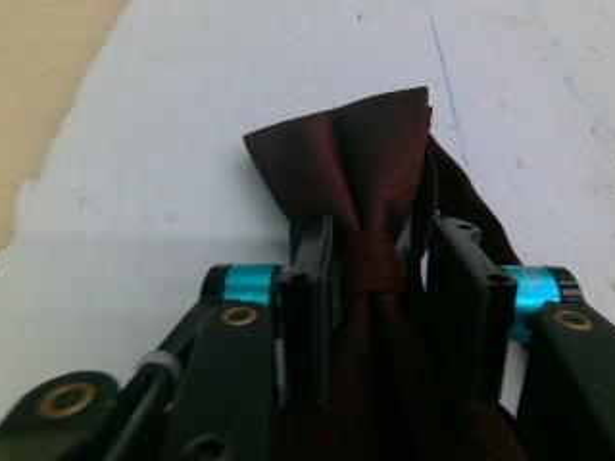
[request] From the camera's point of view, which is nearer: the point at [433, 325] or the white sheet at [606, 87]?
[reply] point at [433, 325]
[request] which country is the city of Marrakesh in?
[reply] Marrakesh is in Morocco.
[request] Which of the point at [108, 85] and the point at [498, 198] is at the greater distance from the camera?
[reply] point at [108, 85]
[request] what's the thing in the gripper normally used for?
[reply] Worn around the neck with formal clothes
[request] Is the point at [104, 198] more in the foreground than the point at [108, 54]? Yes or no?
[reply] yes
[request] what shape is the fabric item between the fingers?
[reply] Bow shape, pinched in the middle
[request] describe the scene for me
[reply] A dark red bow tie sits between two black gripper fingers with shiny blue cylindrical parts on either side. Under it is a white, slightly marked surface with a couple of blue lines. A bit of light wood-coloured surface shows at the top left.
